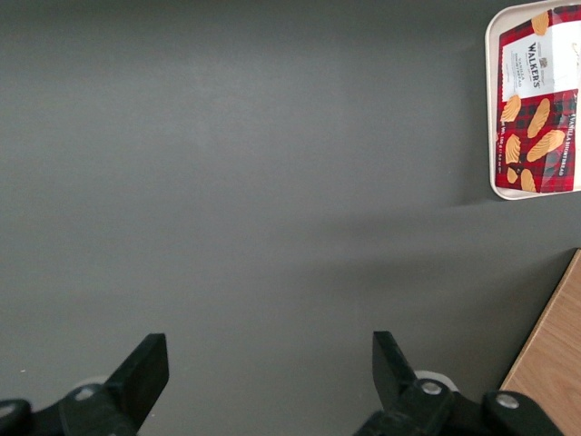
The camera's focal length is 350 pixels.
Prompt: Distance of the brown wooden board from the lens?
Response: 51.4 centimetres.

